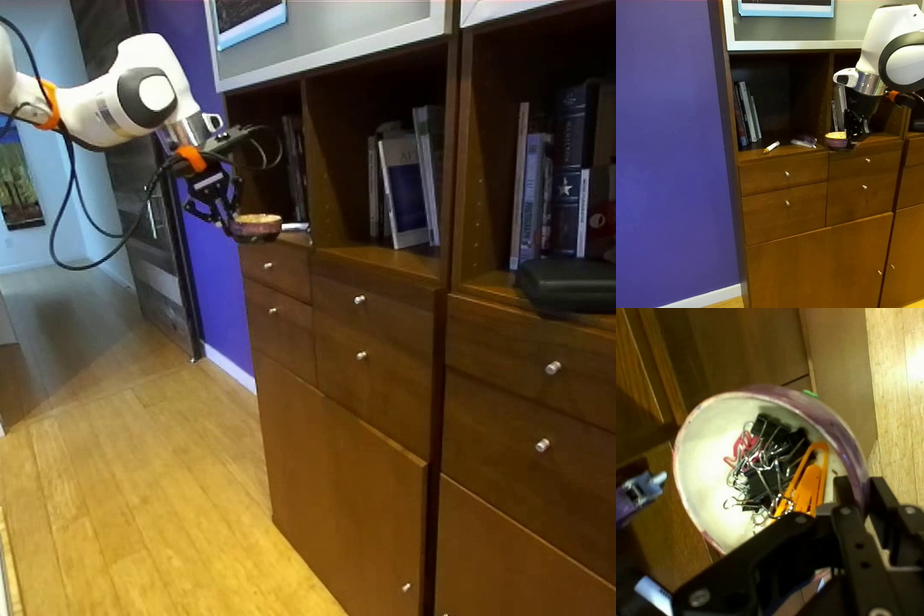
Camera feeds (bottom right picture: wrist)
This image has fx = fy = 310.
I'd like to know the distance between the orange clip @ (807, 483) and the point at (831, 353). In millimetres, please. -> 602 mm
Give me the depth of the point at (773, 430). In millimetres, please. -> 181 mm
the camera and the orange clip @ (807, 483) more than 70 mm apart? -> yes
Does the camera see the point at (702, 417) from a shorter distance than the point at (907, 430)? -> yes
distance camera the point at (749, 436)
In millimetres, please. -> 191 mm
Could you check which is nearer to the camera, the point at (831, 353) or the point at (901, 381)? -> the point at (831, 353)
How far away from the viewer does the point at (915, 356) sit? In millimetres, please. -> 1115 mm
